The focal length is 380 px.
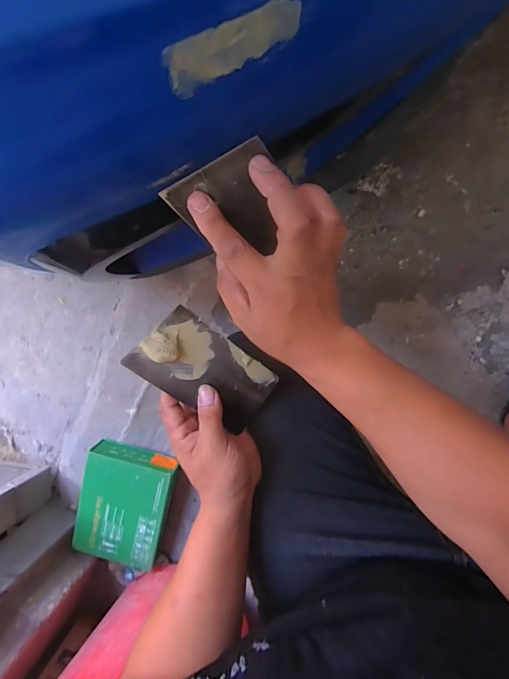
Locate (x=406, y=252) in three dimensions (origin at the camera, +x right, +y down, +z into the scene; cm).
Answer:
(26.6, -15.2, 65.5)

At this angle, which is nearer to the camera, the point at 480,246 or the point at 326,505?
the point at 326,505

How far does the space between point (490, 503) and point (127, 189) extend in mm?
321

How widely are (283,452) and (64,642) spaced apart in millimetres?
728

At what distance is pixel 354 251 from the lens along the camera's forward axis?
67.5 cm

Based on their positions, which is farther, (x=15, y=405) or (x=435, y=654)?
(x=15, y=405)

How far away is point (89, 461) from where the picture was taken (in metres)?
0.717

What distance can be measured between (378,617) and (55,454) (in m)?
0.814

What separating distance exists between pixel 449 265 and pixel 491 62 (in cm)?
33.4

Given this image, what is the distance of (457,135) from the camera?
0.613m

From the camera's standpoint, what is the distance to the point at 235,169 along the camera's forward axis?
0.251 m

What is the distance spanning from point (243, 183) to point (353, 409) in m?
0.187

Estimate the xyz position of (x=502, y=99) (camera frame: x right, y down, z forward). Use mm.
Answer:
(403, -389, 610)

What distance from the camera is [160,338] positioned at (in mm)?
334

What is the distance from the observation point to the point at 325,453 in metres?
0.398

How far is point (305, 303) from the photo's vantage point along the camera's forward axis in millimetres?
271

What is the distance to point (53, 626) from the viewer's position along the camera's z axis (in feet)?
2.317

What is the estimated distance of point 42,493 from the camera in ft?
2.595

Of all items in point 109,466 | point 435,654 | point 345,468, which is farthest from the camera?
point 109,466

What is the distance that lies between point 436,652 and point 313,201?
0.285m

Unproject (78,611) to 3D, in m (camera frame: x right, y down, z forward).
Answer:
(-0.381, 0.588, 0.813)

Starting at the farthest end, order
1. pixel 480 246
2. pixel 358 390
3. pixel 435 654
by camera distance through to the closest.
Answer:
pixel 480 246
pixel 358 390
pixel 435 654

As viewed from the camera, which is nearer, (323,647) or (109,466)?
(323,647)
